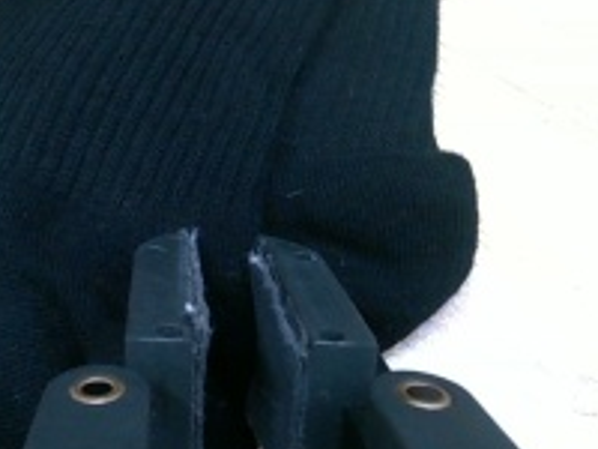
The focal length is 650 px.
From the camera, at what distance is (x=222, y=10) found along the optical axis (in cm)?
12.8

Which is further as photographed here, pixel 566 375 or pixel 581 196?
pixel 581 196

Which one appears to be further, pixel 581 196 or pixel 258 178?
pixel 581 196

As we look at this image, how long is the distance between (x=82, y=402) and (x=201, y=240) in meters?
0.041

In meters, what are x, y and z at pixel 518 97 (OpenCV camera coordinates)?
(0.045, -0.026, 0.151)

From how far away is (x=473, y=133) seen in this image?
144 millimetres

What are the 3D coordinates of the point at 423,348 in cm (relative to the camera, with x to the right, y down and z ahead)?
(1.9, 2.0, 10.7)

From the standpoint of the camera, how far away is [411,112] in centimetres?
12.7

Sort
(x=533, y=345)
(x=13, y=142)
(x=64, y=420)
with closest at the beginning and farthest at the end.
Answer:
(x=64, y=420) → (x=13, y=142) → (x=533, y=345)

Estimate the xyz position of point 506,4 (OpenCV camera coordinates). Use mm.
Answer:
(46, -50, 166)

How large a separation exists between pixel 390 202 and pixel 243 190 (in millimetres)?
23

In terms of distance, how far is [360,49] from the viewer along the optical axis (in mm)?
136

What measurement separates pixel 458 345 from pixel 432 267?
0.018 meters

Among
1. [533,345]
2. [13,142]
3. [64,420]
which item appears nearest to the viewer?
[64,420]

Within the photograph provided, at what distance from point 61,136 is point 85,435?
0.189 ft

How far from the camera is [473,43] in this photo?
0.157 meters

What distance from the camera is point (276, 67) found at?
0.125 metres

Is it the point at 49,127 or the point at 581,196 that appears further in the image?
the point at 581,196

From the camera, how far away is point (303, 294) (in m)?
0.081

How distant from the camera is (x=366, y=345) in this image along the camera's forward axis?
0.072 metres

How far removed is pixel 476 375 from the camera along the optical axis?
0.116 meters

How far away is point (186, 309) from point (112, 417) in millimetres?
17

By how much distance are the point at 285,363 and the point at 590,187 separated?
0.090 m
